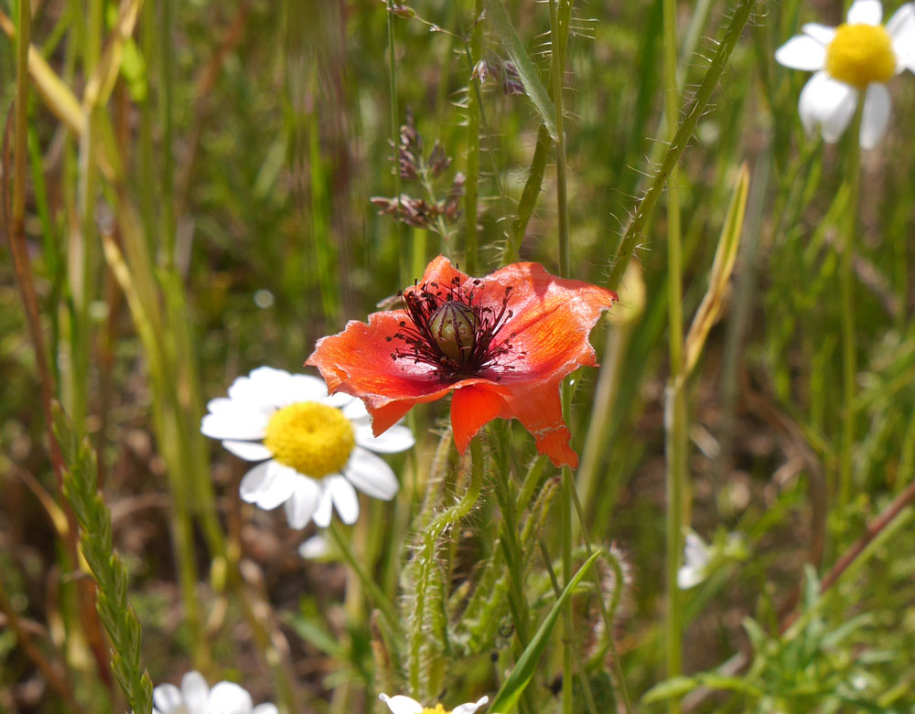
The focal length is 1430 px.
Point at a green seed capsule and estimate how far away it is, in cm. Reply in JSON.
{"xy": [454, 330], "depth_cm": 20.3}
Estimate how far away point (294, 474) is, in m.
0.24
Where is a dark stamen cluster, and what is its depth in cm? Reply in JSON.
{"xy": [453, 330], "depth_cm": 20.3}
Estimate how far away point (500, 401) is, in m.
0.18
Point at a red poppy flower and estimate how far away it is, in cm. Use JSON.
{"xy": [470, 352], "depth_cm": 21.0}
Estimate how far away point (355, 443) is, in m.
0.25
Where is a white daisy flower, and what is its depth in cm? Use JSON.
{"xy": [303, 445], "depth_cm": 24.0}
